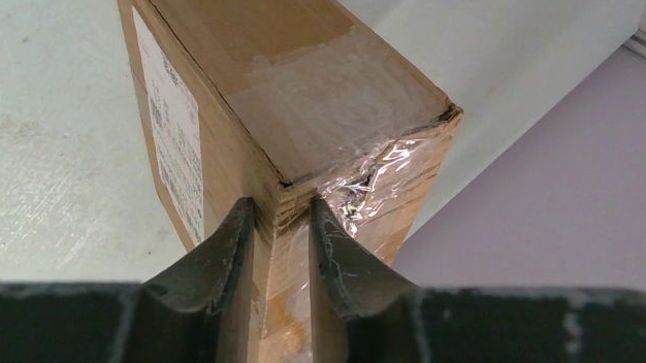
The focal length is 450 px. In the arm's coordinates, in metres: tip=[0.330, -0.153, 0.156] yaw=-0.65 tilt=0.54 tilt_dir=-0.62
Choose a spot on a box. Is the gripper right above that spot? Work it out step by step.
Box: at (292, 111)
Spot straight below the gripper: (280, 206)
Error right in the picture ≈ 0.013 m
Error up in the picture ≈ 0.026 m
Picture right, in the arm's axes = (cos(yaw), sin(yaw)) = (cos(-0.65), sin(-0.65)) = (0.796, -0.605)
Picture up, in the arm's axes = (-sin(yaw), cos(yaw)) = (0.605, 0.796)
Move = error right × picture right + error up × picture up = 0.013 × (0.796, -0.605) + 0.026 × (0.605, 0.796) = (0.026, 0.013) m
Goal = tip + move = (0.330, -0.153) + (0.026, 0.013) = (0.356, -0.140) m
Length of the move = √(0.026² + 0.013²) = 0.029 m
Lined up (within 0.02 m)? 0.029 ≥ 0.02, so no
